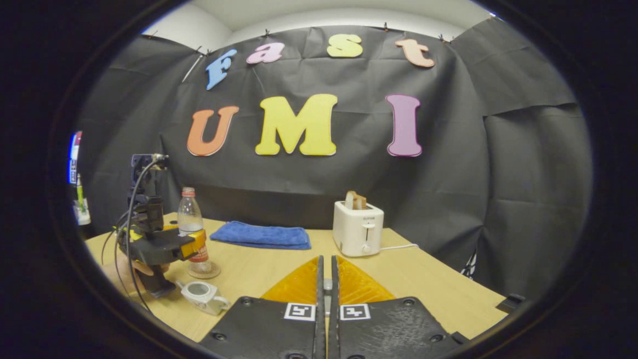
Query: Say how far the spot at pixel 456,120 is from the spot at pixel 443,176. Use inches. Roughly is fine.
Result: 12 in
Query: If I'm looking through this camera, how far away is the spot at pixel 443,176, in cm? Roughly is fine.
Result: 64 cm
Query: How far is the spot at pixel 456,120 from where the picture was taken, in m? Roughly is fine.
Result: 0.61 m
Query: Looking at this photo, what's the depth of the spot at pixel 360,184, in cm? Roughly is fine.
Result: 73 cm
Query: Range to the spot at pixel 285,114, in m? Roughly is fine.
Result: 0.77 m
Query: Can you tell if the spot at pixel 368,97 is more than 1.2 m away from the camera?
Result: no
